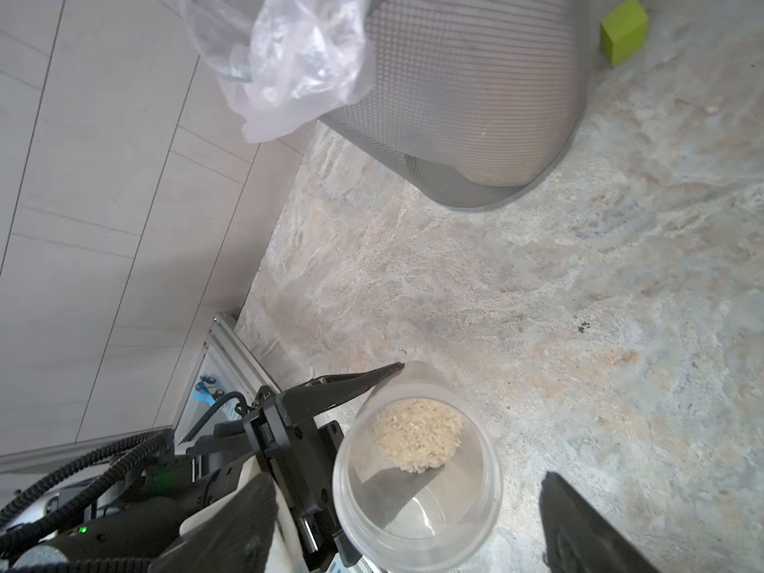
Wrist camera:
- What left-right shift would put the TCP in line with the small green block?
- Should be 0.207m right.
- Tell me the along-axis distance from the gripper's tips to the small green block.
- About 0.320m.
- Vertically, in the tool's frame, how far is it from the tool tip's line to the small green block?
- Move 0.172m up.
